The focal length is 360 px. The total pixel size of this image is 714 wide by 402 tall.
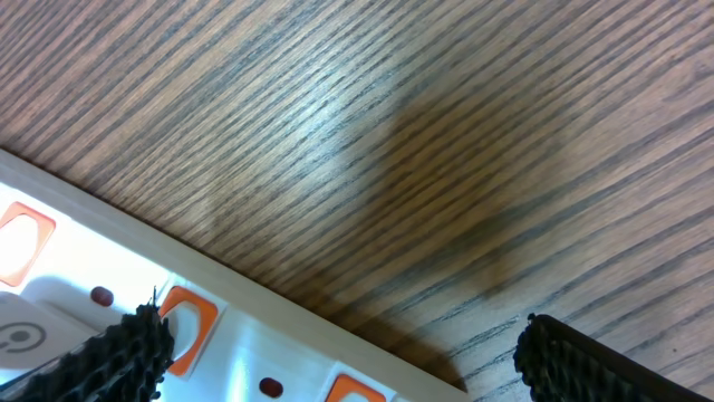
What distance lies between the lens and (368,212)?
0.111 meters

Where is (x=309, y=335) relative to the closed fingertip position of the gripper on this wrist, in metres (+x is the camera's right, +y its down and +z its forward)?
(-0.013, 0.004, 0.010)

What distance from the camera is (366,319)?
0.117 m

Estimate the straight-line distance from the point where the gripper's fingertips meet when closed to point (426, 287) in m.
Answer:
0.030

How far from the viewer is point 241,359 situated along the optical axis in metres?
0.099

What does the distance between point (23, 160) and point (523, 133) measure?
0.522 feet

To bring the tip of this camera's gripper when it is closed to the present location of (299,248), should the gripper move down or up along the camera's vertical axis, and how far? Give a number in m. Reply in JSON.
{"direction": "up", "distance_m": 0.019}

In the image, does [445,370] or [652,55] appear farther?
[445,370]

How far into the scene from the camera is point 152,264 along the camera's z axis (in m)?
0.102

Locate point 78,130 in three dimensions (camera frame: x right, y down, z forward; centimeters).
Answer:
(-9.0, -2.3, 11.7)

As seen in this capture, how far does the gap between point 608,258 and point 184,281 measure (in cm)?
12.3

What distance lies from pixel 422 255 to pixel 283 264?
0.145ft

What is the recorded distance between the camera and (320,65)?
0.104 meters

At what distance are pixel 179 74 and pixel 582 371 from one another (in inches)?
5.11

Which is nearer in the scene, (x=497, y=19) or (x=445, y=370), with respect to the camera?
(x=497, y=19)

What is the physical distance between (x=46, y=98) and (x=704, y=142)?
0.642 ft

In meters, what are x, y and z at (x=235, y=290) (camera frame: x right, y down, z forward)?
(-0.035, 0.027, 0.108)

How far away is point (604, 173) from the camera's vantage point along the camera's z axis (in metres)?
0.101

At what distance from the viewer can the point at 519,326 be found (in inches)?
4.41

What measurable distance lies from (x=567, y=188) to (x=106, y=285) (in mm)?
134

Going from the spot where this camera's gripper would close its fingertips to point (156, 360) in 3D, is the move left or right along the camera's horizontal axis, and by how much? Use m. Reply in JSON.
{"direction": "left", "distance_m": 0.048}

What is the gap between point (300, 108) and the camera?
10.7 cm

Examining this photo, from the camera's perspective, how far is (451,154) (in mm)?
105

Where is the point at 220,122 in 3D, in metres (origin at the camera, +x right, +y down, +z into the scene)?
(-0.041, -0.024, 0.111)
